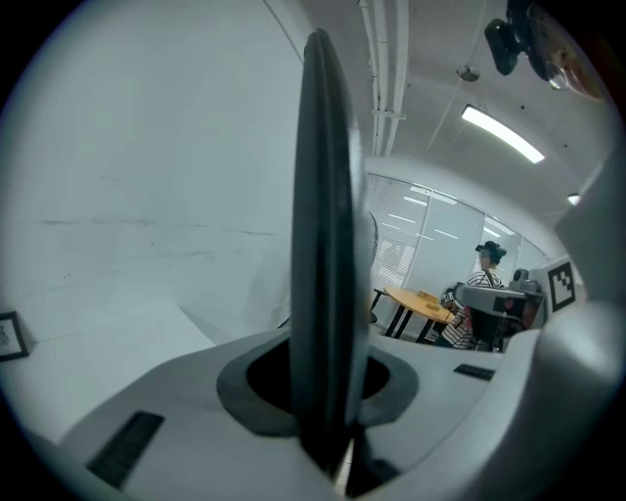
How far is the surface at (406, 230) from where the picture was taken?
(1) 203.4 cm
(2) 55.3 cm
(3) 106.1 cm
(1) 203.4 cm

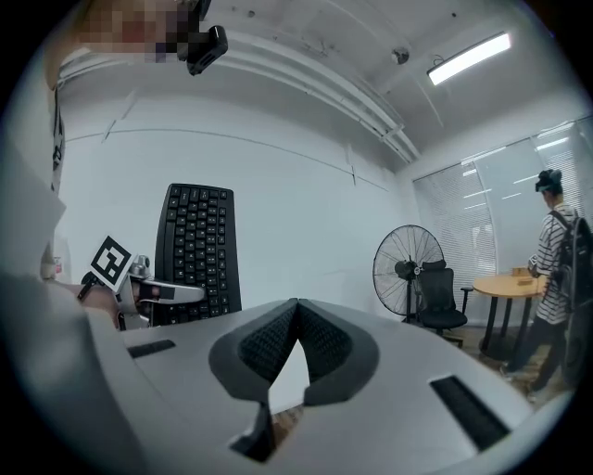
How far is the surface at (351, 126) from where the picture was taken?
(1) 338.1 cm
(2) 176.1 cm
(2) 176.1 cm

